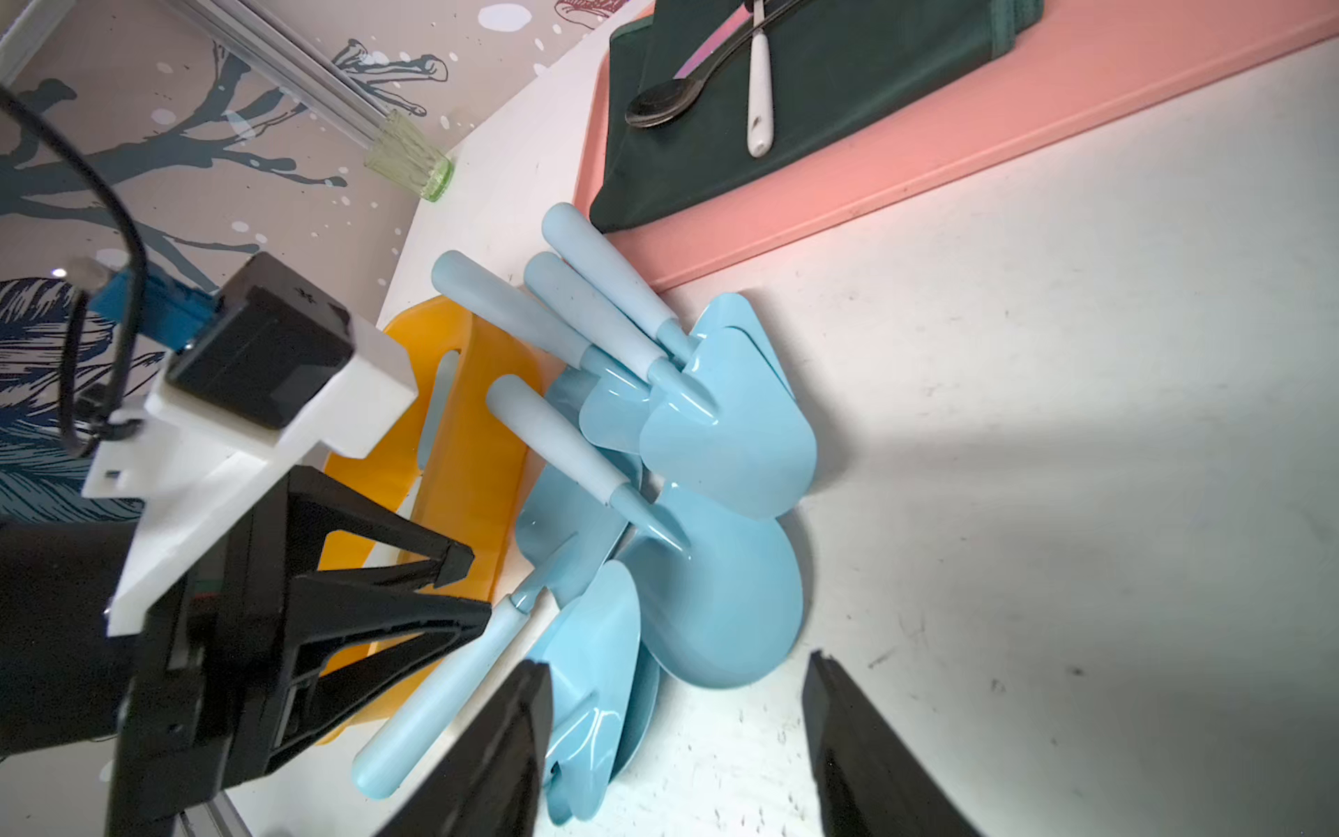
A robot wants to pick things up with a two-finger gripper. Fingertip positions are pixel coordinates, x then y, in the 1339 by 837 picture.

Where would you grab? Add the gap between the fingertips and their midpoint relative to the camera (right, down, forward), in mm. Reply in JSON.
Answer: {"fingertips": [[637, 161], [674, 59]], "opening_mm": 78, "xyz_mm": [-11, -197, 327]}

